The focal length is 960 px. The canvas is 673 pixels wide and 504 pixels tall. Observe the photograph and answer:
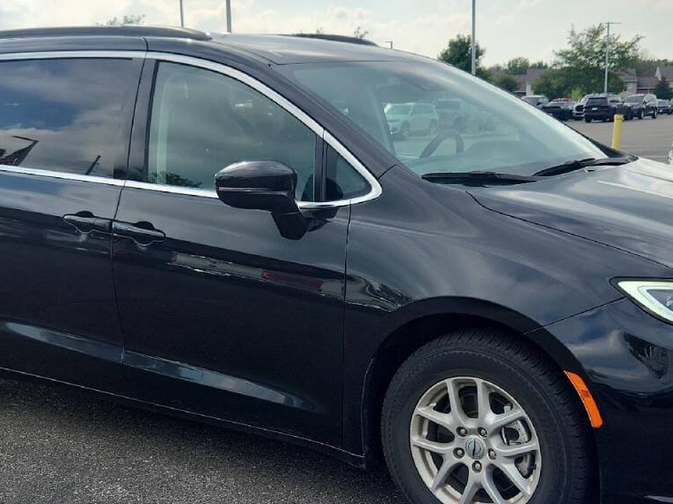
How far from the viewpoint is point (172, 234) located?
361 cm

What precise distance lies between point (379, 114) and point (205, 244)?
812mm

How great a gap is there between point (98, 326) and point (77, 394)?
1.46ft

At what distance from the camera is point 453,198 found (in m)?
3.18

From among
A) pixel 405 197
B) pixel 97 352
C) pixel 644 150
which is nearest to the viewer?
pixel 405 197

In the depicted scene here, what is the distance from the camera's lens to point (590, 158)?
4.01 metres

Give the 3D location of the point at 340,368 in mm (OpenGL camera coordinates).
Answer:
(15, -404, -3283)

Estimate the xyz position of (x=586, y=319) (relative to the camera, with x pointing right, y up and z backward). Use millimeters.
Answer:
(737, -198, -2802)

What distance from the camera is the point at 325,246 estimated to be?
129 inches

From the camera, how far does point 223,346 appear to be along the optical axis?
356cm

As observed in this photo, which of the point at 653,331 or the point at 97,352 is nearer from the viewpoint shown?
the point at 653,331

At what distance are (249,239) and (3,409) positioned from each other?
201cm

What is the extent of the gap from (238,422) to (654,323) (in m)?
1.63

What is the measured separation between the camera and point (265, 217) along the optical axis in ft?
11.2

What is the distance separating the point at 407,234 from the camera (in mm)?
3155

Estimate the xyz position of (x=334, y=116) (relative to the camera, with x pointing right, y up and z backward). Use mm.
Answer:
(-6, 479, -3439)

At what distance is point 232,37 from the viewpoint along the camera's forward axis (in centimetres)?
400

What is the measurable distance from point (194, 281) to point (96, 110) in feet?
3.00

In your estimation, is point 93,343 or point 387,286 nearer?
point 387,286

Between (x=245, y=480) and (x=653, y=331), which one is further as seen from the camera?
(x=245, y=480)

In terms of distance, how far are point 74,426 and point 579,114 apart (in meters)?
56.3

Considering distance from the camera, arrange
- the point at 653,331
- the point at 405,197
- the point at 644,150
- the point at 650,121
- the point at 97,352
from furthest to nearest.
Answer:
the point at 650,121
the point at 644,150
the point at 97,352
the point at 405,197
the point at 653,331

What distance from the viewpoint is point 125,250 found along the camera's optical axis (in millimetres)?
3744
